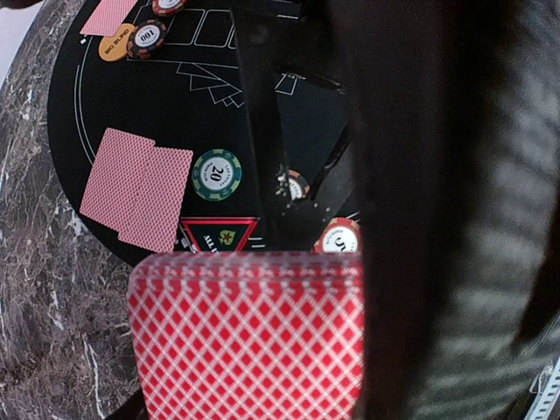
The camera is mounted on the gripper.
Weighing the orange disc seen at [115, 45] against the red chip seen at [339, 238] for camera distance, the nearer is the red chip.
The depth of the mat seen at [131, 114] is two hundred fifty-four millimetres.
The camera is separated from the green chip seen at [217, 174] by two hundred thirty-four millimetres.
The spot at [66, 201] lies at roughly two hundred fifty-nine millimetres from the camera.
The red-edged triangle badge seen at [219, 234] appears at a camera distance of two hundred thirty-seven millimetres.
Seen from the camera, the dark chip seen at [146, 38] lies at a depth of two hundred forty-one millimetres.
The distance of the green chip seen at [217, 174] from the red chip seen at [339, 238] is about one hundred seven millimetres.
